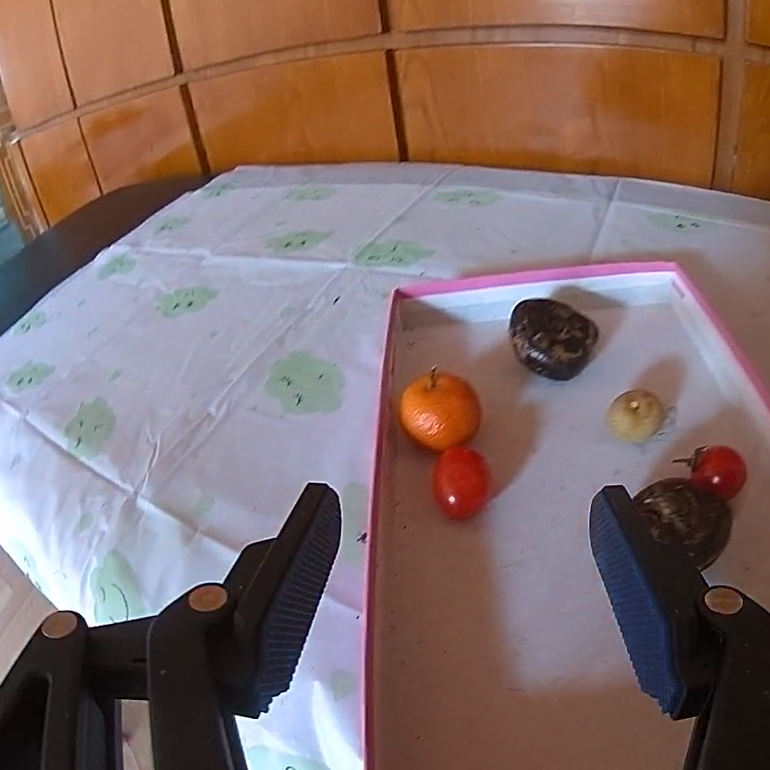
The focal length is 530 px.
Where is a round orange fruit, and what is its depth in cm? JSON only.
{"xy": [440, 412], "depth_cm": 24.4}
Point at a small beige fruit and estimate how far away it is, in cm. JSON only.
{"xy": [632, 415], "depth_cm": 24.2}
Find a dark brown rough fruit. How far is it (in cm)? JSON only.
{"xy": [551, 337], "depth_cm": 28.5}
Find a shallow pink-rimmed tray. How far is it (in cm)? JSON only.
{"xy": [512, 732], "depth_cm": 15.4}
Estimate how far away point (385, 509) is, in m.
0.226
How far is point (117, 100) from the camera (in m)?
0.743
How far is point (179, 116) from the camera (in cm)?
72.3
